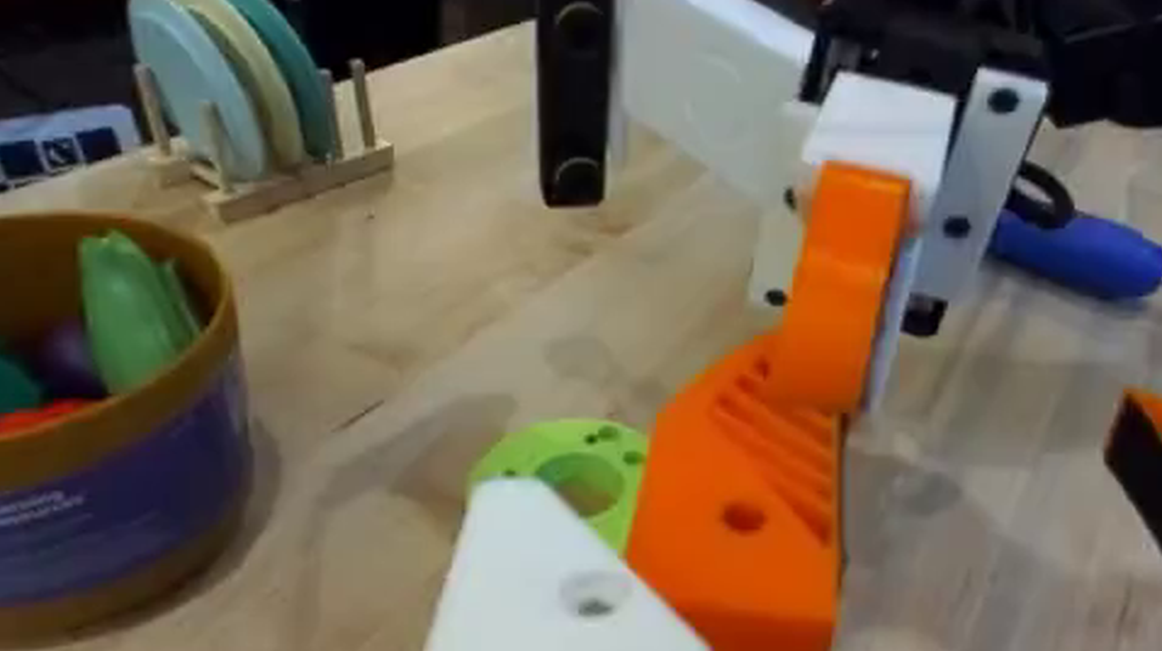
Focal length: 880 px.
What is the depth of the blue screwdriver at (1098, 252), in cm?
55.1
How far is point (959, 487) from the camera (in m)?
0.42
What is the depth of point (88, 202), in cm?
53.4
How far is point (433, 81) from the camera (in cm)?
74.7
